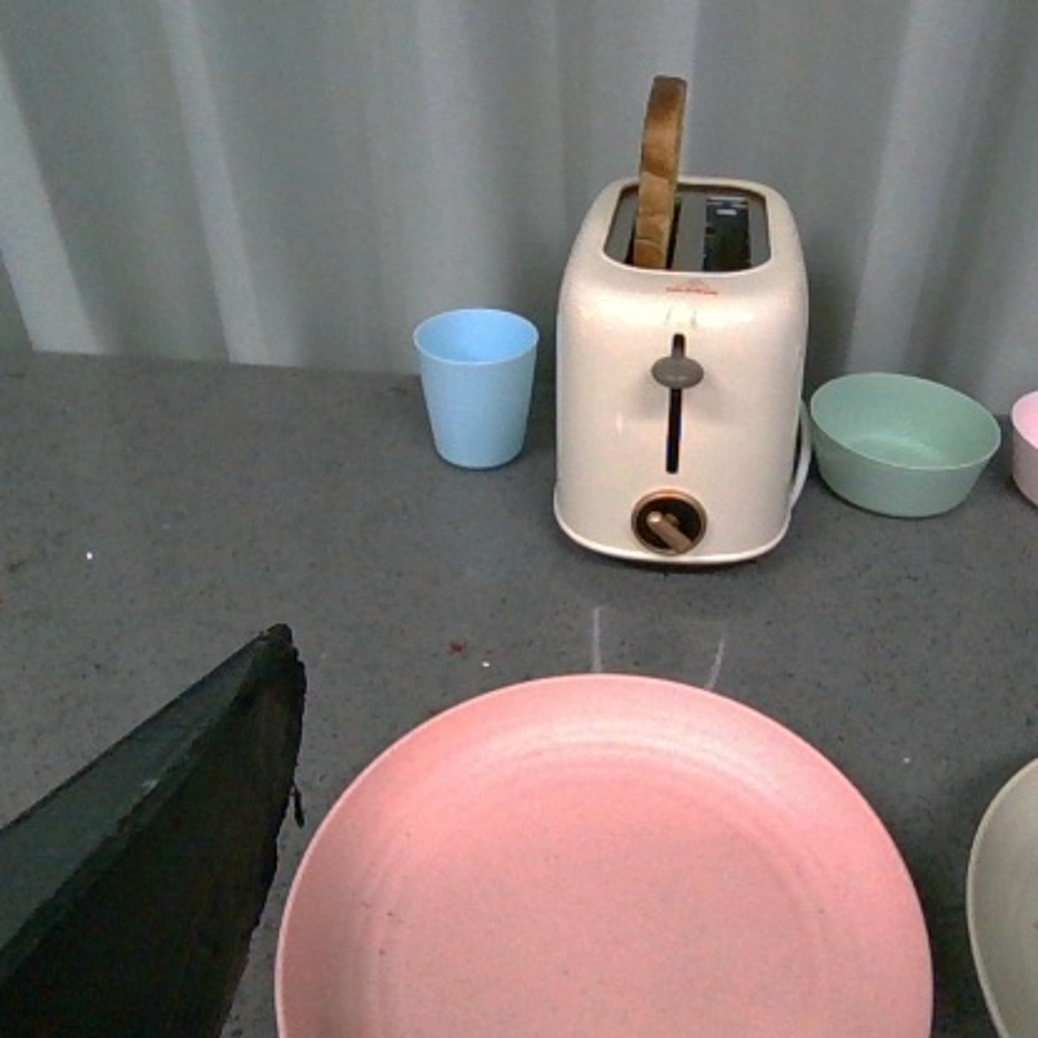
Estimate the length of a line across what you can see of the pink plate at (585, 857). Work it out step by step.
Physical size ~ 22.1 cm
Edges: (308, 855), (897, 855)
Size in pixels = 897 - 308 = 589 px
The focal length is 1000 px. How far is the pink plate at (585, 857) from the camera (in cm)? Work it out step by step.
Distance from the camera = focal length * physical size / size in pixels = 1000 * 22.1 / 589 = 37.5 cm
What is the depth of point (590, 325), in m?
0.479
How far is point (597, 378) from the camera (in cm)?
48.8
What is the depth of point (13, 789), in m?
0.417
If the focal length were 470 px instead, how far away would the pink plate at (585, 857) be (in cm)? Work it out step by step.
Distance from the camera = focal length * physical size / size in pixels = 470 * 22.1 / 589 = 17.6 cm
